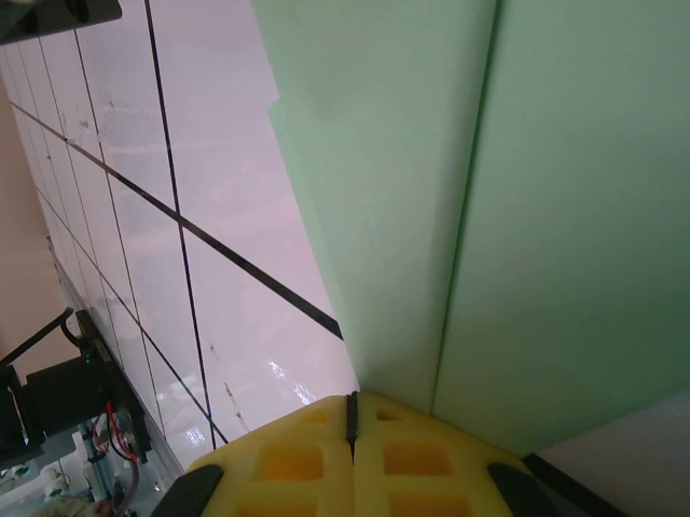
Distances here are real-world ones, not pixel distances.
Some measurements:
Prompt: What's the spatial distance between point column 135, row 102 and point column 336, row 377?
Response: The actual distance between point column 135, row 102 and point column 336, row 377 is close to 130 mm.

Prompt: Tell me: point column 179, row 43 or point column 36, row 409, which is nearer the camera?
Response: Between point column 36, row 409 and point column 179, row 43, the nearer to the camera turns out to be point column 179, row 43.

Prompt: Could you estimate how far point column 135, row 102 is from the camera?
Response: Point column 135, row 102 appears at a camera distance of 158 mm.

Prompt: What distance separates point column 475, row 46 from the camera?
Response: Point column 475, row 46 has a depth from the camera of 52 mm.

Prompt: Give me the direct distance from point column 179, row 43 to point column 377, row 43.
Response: Point column 179, row 43 and point column 377, row 43 are 78 mm apart.

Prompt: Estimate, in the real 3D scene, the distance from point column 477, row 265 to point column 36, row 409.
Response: Going straight from point column 477, row 265 to point column 36, row 409 covers 452 mm.

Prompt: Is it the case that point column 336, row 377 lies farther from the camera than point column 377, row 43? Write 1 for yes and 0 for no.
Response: 1

